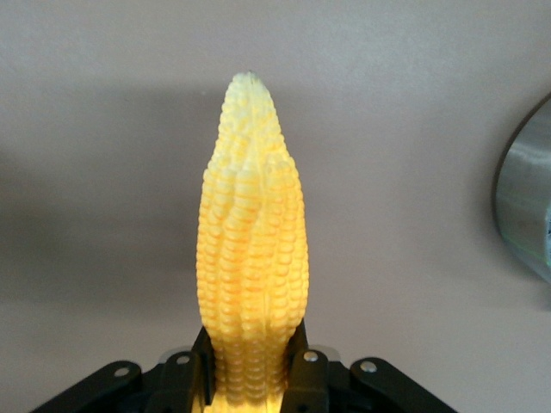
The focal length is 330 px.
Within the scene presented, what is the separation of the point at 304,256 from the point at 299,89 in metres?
0.228

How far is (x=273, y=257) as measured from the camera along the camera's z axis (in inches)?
4.75

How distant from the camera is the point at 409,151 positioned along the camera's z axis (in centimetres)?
33.2

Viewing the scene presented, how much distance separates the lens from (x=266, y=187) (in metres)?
0.115

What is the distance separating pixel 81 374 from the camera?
464 mm

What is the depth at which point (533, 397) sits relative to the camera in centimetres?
44.2

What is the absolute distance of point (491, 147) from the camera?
32.6 centimetres

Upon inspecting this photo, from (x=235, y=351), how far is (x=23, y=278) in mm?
414

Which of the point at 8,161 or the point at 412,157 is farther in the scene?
the point at 8,161

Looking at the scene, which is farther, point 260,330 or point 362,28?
point 362,28

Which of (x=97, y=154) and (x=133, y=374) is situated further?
(x=97, y=154)

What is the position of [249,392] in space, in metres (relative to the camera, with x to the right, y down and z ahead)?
(-0.011, 0.073, 0.131)

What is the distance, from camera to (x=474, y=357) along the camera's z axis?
42.2 cm

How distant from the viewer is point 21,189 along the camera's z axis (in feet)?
1.205

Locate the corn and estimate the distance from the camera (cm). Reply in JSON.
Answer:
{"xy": [251, 249], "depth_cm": 11.8}

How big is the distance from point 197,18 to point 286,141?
0.137m

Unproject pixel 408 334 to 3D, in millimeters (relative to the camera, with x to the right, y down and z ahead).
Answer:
(164, 158, 414)

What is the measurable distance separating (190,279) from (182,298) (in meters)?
0.032
